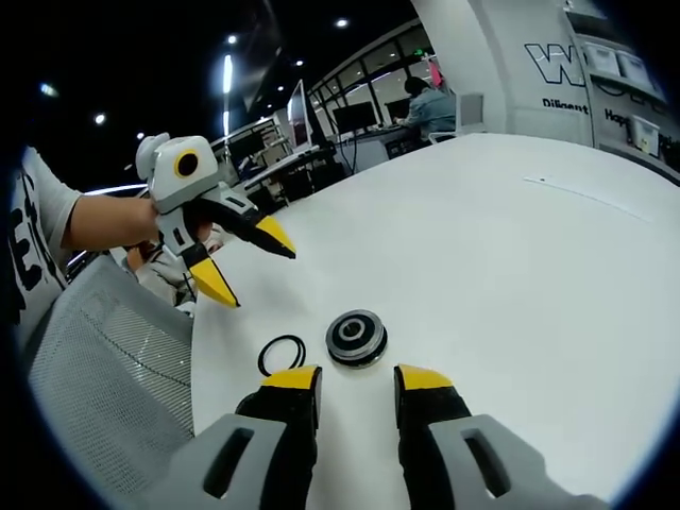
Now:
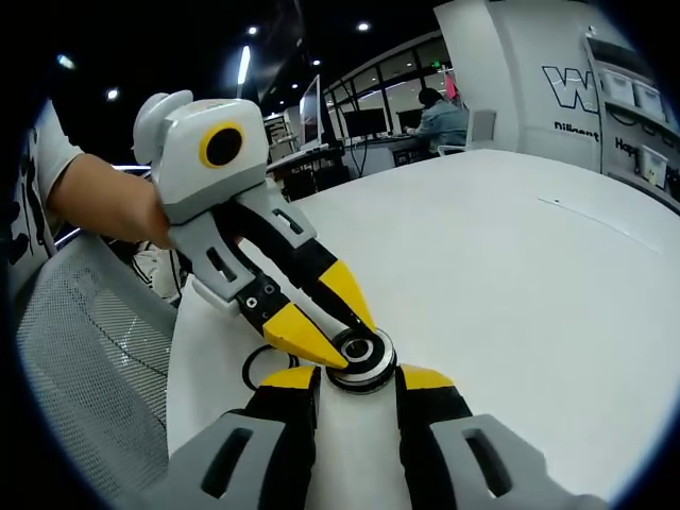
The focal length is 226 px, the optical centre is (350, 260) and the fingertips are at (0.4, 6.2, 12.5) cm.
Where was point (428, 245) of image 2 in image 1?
[417, 235]
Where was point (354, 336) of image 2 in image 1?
[349, 319]
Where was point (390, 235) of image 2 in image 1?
[382, 228]
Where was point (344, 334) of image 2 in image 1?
[341, 318]
